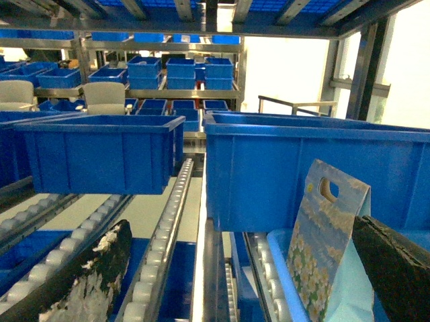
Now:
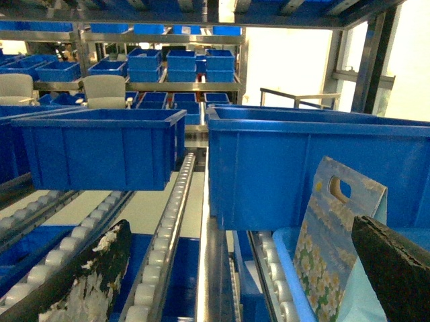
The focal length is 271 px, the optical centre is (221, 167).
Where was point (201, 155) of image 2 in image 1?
[200, 161]
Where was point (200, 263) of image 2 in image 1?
[197, 264]
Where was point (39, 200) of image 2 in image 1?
[39, 203]
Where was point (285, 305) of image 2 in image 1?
[278, 302]
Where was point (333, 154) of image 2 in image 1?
[324, 157]
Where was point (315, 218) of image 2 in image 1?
[306, 218]
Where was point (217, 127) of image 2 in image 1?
[213, 131]
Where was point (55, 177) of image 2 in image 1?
[55, 181]
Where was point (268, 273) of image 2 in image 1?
[262, 273]
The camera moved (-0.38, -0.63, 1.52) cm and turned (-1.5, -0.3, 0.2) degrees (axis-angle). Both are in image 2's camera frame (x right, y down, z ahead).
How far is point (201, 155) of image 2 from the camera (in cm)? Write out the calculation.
Match in image 1: (200, 161)
Lens distortion: small
Without the rotation = (200, 161) rotated by (1.5, 0.3, -0.2) degrees = (201, 154)
Shift in y = 154 - 155 = -1 px, too small to triangulate
Depth by eye ~ 103.6 cm
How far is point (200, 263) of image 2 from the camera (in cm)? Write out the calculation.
Match in image 1: (197, 264)
Lens distortion: small
Without the rotation = (197, 264) rotated by (1.5, 0.3, -0.2) degrees = (199, 256)
Shift in y = 256 - 263 = -7 px, too small to triangulate
Depth by eye ~ 36.3 cm
